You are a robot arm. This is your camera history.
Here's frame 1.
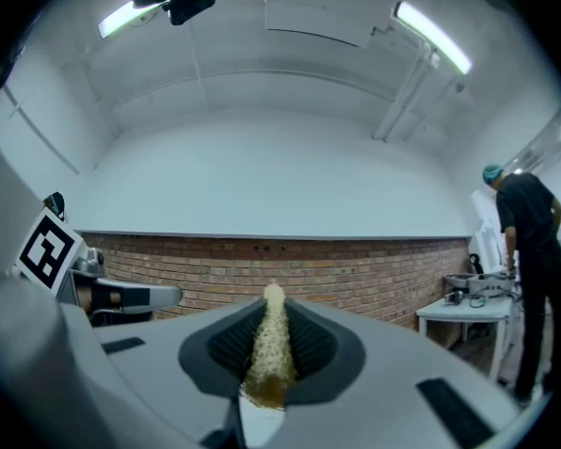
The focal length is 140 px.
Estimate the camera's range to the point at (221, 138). It's roughly 1.2 meters from the lens.
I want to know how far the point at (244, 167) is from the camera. That's 1.1 meters.
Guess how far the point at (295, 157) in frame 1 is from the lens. Roughly 1.2 meters from the viewpoint.
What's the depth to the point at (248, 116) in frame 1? Maybe 1.4 meters.
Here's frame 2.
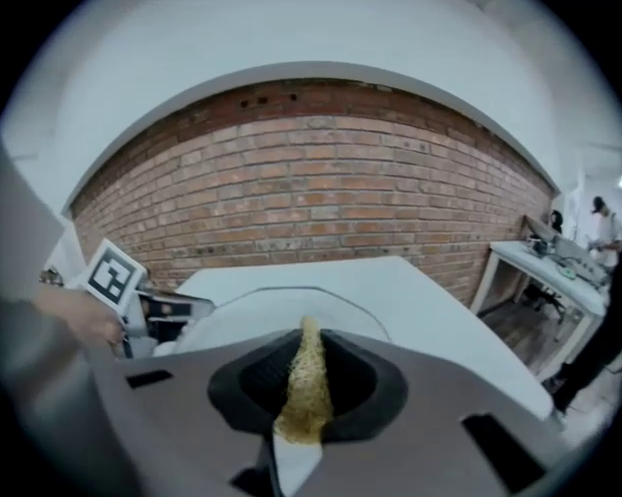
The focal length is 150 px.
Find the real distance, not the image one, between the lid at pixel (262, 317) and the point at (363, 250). Roughly 0.5 meters.
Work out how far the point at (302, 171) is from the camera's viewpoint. 0.5 meters.
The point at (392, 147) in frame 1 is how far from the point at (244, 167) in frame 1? Roughly 2.1 meters.
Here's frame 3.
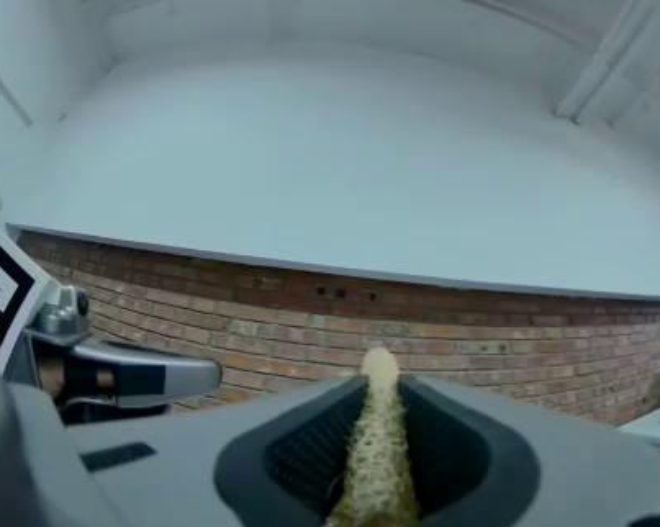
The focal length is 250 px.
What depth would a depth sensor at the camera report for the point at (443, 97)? That's 1.2 meters.
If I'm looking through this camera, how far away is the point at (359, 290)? About 0.9 meters.
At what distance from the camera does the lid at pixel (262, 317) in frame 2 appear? Its depth is about 0.3 meters.
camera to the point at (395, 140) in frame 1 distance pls 1.7 meters.
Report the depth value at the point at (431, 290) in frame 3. It's about 0.9 meters away.
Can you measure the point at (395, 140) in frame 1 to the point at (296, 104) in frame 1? Estimated: 1.6 meters.
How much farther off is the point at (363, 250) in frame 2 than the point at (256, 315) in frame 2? The gap is 0.3 meters.
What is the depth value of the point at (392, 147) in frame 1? It's roughly 1.6 meters from the lens.
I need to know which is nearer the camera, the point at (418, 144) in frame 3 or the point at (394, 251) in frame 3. That would be the point at (394, 251) in frame 3.
